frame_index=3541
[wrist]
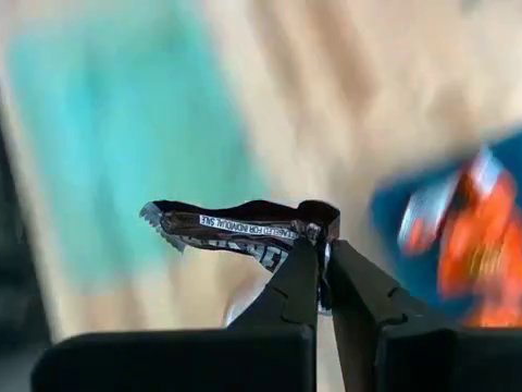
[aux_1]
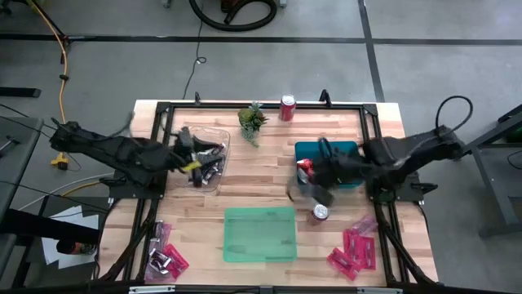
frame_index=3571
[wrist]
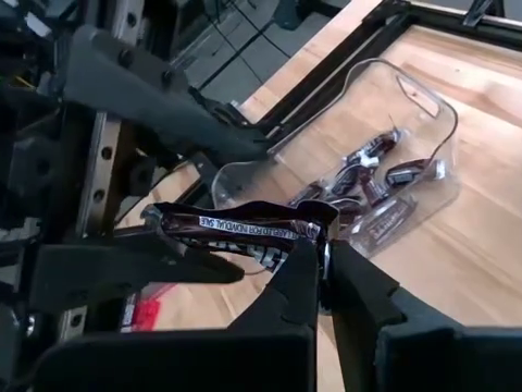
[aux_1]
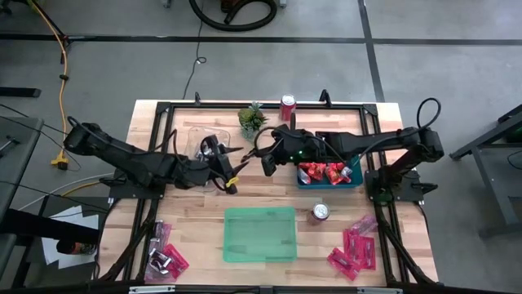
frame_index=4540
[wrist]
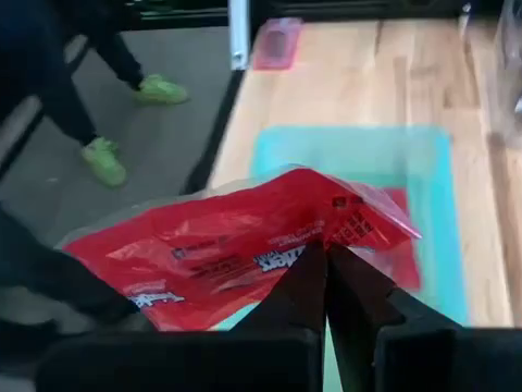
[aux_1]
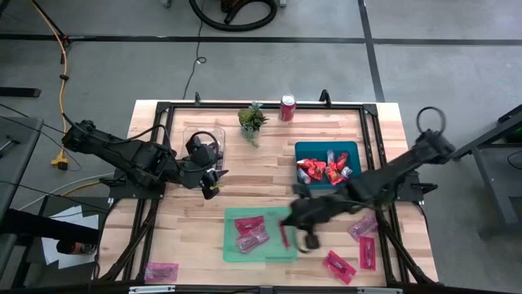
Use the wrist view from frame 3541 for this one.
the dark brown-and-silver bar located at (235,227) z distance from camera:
4.9 inches
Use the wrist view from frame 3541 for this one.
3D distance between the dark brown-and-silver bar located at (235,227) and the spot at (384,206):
9.7 inches
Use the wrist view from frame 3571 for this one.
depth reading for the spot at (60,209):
6.2 inches
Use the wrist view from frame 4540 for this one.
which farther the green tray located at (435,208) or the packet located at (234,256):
the green tray
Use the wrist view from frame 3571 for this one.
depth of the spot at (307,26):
92.8 inches
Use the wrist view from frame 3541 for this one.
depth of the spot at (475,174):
11.5 inches
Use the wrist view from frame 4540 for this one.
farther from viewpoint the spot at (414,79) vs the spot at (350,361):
the spot at (414,79)
